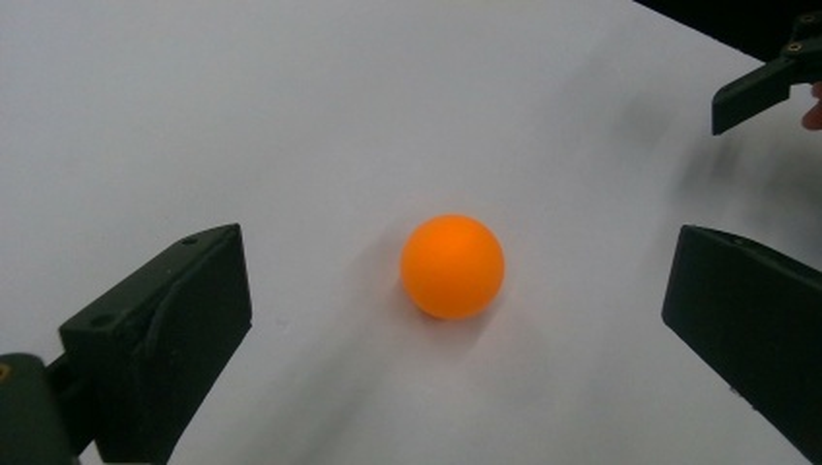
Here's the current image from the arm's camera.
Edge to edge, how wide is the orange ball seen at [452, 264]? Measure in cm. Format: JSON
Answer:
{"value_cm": 3.7}
